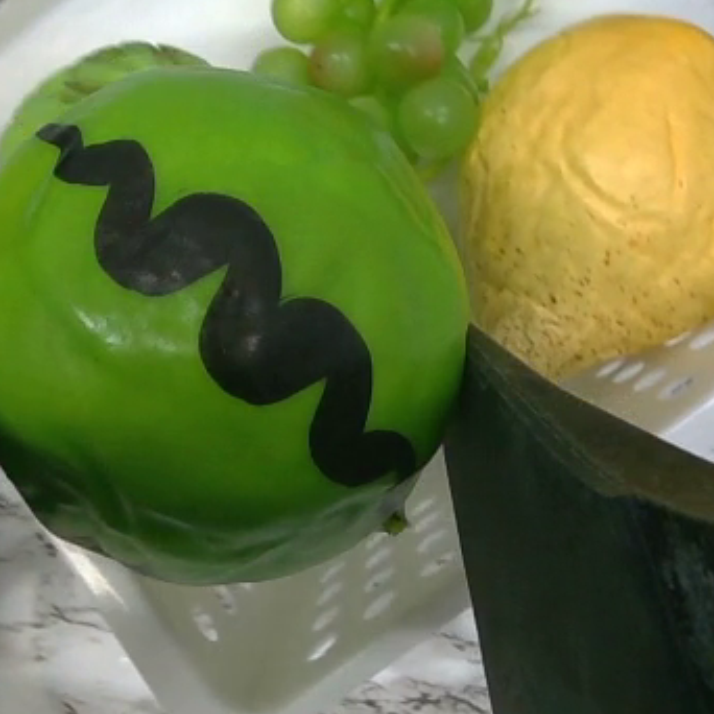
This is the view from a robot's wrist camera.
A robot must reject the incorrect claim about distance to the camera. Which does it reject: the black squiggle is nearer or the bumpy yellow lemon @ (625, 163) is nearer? the bumpy yellow lemon is nearer
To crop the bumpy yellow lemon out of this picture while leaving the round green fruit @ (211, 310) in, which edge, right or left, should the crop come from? right
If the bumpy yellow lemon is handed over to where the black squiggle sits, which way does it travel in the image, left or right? left
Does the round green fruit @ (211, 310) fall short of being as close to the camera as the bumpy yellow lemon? no
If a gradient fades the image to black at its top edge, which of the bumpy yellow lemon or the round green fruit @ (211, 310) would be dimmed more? the bumpy yellow lemon
